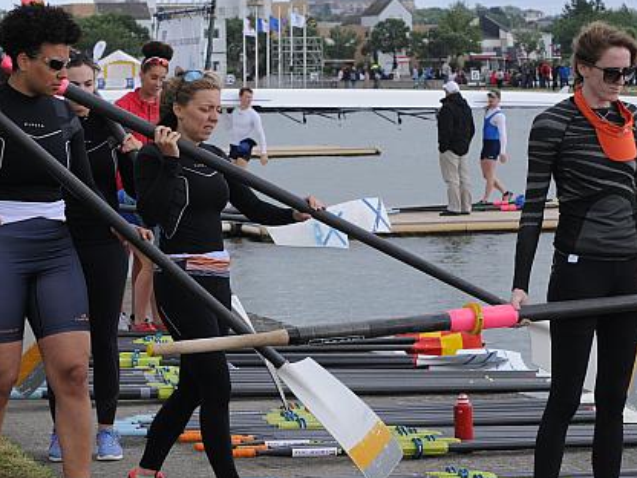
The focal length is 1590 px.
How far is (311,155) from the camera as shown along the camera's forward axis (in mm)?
51168

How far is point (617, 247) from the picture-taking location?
5.98m

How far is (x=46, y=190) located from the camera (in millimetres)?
6112

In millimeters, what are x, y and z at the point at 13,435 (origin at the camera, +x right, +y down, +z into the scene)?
(-1629, 1049, 8469)

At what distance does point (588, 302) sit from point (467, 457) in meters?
2.50

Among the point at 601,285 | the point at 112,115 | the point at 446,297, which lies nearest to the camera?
the point at 601,285

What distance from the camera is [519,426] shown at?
28.6 feet

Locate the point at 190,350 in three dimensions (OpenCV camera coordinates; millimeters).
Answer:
(-456, 396, 5665)

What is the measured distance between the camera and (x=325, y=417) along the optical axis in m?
6.04

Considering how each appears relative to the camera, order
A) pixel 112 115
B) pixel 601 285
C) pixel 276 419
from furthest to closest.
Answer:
pixel 276 419, pixel 112 115, pixel 601 285

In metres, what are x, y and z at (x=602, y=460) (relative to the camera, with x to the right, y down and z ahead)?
(1.09, 0.85, 6.12)

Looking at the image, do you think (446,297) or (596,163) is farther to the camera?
(446,297)

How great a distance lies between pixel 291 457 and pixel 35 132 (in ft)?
8.66

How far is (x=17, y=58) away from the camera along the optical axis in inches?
241

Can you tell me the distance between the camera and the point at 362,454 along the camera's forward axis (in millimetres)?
5981

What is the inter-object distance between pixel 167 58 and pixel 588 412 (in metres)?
3.17

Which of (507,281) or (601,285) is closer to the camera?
(601,285)

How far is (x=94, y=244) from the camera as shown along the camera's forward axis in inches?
290

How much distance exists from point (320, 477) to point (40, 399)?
106 inches

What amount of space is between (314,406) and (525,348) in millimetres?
8417

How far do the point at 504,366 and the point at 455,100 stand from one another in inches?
517

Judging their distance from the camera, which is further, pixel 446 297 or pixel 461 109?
pixel 461 109

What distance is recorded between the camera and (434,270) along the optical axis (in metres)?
7.54
